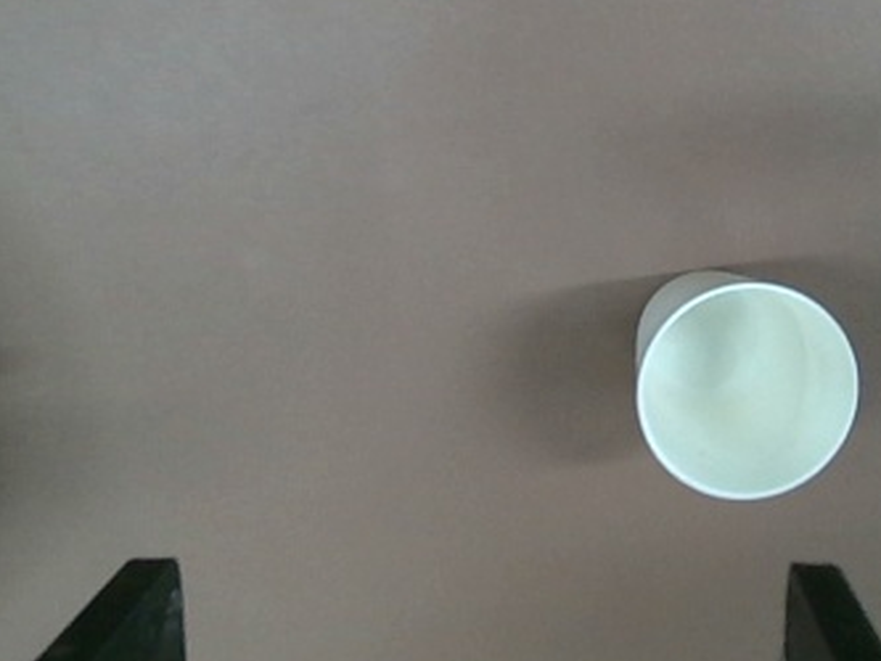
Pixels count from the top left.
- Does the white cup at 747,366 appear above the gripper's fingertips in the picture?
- Yes.
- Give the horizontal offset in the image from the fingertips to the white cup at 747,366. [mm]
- Right: 95mm.
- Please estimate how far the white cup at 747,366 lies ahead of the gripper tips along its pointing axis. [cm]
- Approx. 27.2cm.
